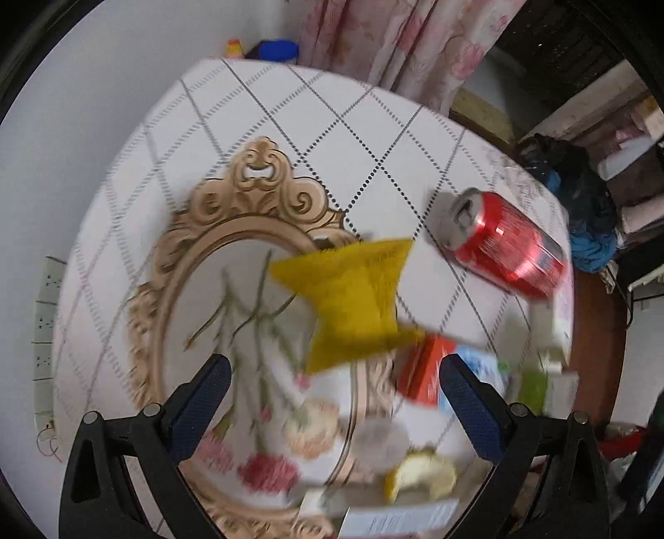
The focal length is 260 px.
Give me the range from the camera to the surface at (192, 310).
Answer:
about 13.0 cm
Does the photo show a yellow wrapper? Write 1 for yes and 0 for no.
Answer:
1
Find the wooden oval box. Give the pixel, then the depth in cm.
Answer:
no wooden oval box in this image
